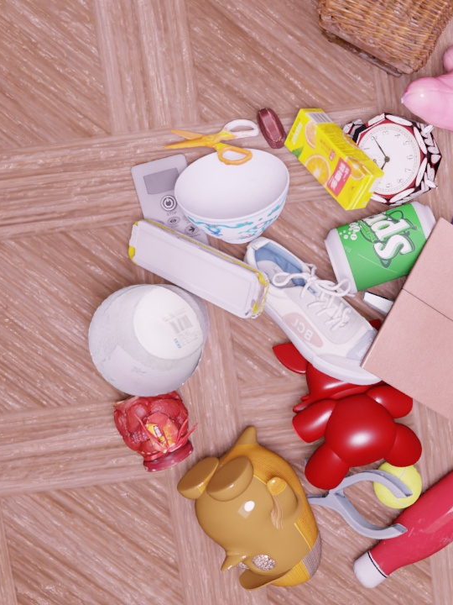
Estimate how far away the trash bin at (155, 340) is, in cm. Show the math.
Edge pixels: (87, 338), (207, 338)
Actual size across the view ≈ 15.0 cm
Size in pixels = 207 - 87 = 120 px
Focal length ≈ 770 px
Depth = focal length × actual size / size in pixels = 770 × 15.0 / 120 = 96.2 cm
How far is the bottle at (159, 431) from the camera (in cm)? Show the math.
Edge pixels: (132, 396), (168, 467)
Actual size across the view ≈ 10.6 cm
Size in pixels = √((168 - 132)² + (467 - 396)²) = 80 px
Depth = focal length × actual size / size in pixels = 770 × 10.6 / 80 = 102.0 cm
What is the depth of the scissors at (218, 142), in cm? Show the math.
Edge pixels: (171, 131), (251, 154)
Actual size across the view ≈ 10.9 cm
Size in pixels = √((251 - 171)² + (154 - 131)²) = 83 px
Depth = focal length × actual size / size in pixels = 770 × 10.9 / 83 = 101.1 cm
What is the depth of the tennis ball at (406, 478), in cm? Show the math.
Edge pixels: (372, 485), (422, 485)
Actual size across the view ≈ 6.8 cm
Size in pixels = 422 - 372 = 50 px
Depth = focal length × actual size / size in pixels = 770 × 6.8 / 50 = 104.7 cm
